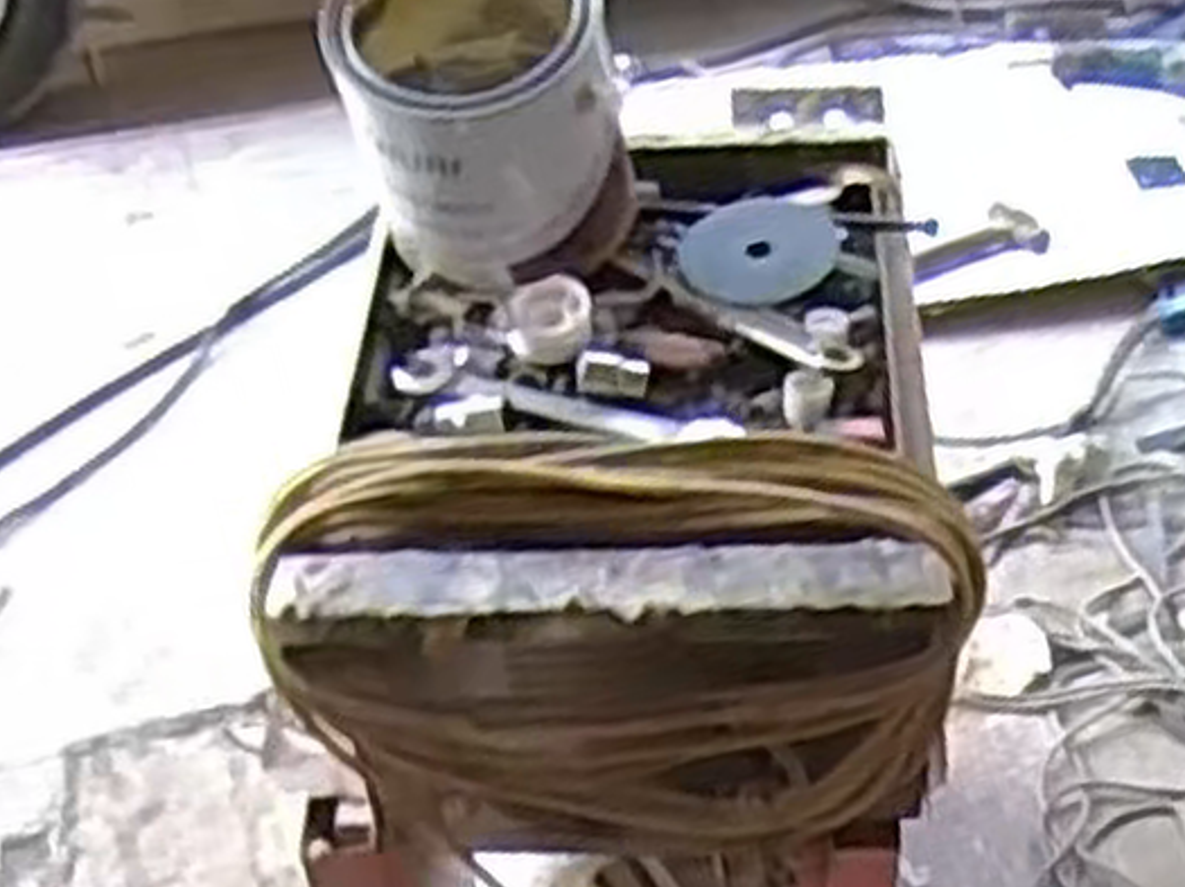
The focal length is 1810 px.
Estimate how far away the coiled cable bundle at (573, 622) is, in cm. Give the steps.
Endpoints: (250, 608), (985, 608)
True size ≈ 41.2 cm
Apparent size = 985 - 250 = 735 px
Depth = focal length * true size / apparent size = 1810 * 41.2 / 735 = 101.5 cm
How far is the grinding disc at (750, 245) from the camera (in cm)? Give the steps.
Endpoints: (675, 252), (842, 252)
True size ≈ 10.1 cm
Apparent size = 842 - 675 = 167 px
Depth = focal length * true size / apparent size = 1810 * 10.1 / 167 = 109.5 cm
